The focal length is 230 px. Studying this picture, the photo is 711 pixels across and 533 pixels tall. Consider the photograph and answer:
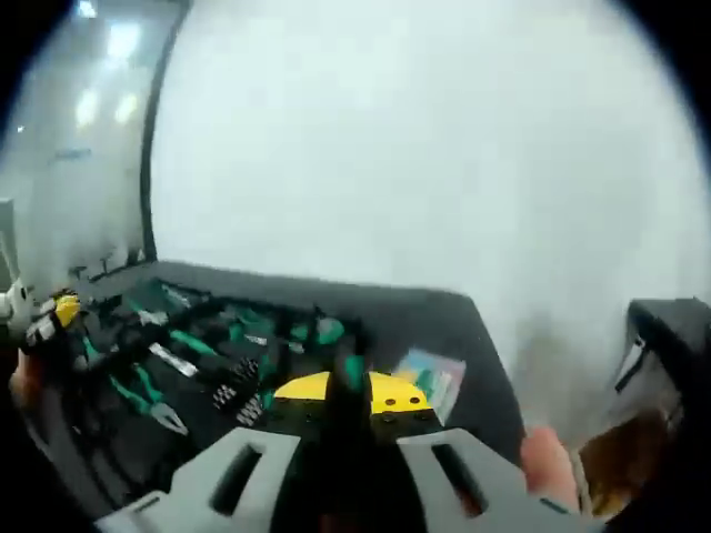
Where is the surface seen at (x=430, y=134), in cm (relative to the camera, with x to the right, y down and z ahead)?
(16.7, -28.3, 43.6)

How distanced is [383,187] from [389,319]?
0.293m

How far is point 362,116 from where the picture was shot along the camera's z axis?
0.460 metres

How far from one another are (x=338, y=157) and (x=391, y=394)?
52.1 cm

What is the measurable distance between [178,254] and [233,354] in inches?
30.62

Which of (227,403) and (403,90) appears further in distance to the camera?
(403,90)

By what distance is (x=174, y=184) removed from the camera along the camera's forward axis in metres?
0.674

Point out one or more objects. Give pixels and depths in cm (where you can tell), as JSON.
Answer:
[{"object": "screwdriver", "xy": [192, 342], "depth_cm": 25.1}, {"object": "open black toolbox", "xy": [261, 291], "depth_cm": 47.6}, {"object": "small clear packet", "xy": [430, 379]}]

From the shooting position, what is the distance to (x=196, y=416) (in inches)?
5.56

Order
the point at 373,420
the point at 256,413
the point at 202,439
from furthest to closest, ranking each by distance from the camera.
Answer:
the point at 256,413
the point at 202,439
the point at 373,420

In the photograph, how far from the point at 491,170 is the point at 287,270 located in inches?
22.46

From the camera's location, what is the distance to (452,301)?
449 mm

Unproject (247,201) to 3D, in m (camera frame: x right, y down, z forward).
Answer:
(-0.303, -0.180, 0.602)

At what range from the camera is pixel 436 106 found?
1.343 ft

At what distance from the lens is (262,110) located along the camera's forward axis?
1.679 ft

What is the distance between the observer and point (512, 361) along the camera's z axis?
1.696 ft

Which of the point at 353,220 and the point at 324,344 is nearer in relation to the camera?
the point at 324,344

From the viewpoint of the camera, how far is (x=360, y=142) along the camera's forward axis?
1.579 ft
